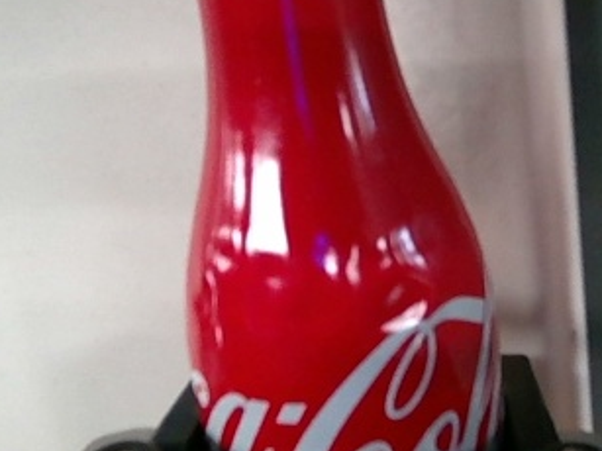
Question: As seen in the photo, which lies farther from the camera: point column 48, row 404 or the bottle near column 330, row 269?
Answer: point column 48, row 404

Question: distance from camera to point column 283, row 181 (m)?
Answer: 0.113 m

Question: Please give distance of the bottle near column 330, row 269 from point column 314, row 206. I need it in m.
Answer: 0.010 m

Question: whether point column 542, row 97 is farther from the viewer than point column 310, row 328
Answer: yes

